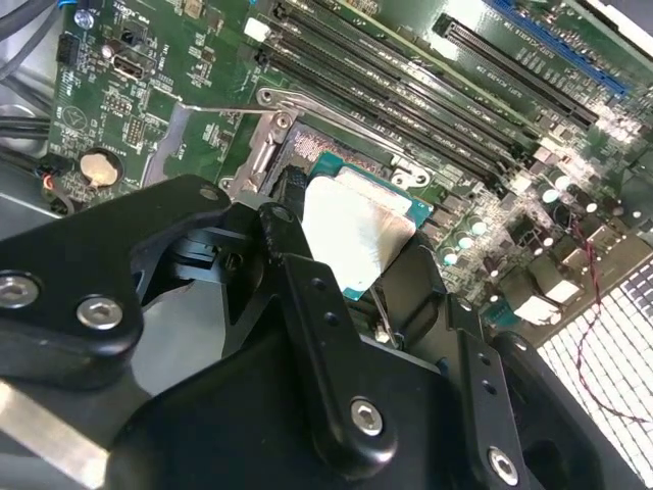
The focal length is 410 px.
what is distance of point (458, 270) to the camera
(Unit: inches) No need to be exact. Write numbers in words.
Answer: Ten inches.
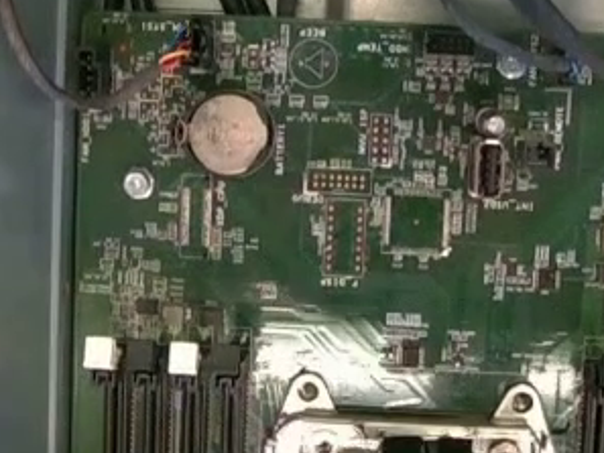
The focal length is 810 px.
what is distance of point (344, 295) to the camera
(Unit: inches) No need to be exact. Write numbers in words.
Answer: Eight inches.
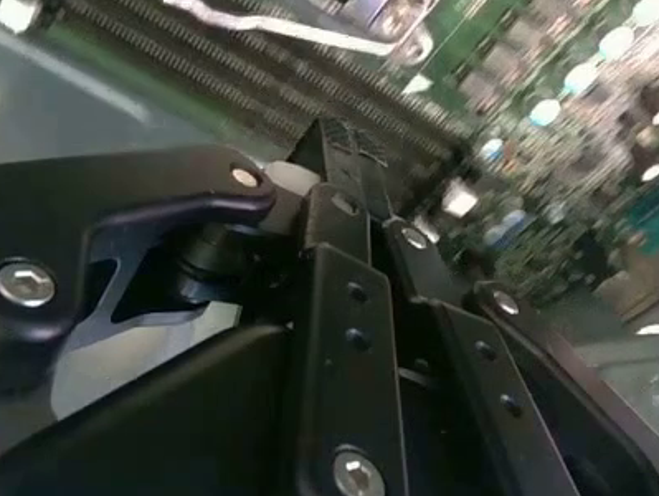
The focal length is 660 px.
what is distance of point (532, 73) to the camera
(Unit: inches) No need to be exact. Write numbers in words.
Answer: Eight inches.
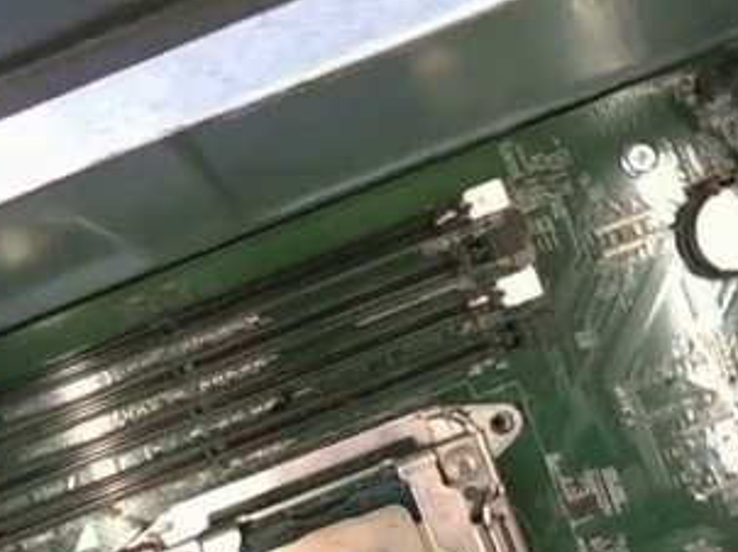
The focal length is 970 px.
what is distance of point (653, 172) to the camera
(Unit: inches) No need to be exact. Write numbers in words.
Answer: Nine inches.
